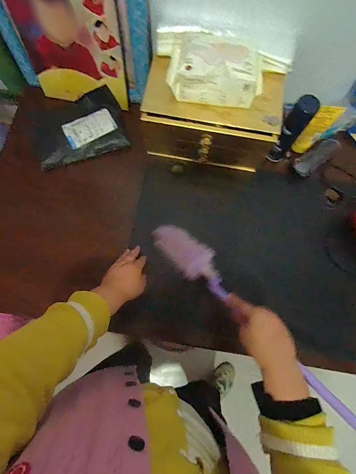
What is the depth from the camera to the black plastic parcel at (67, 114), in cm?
69.1
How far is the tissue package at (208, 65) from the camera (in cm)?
51.9
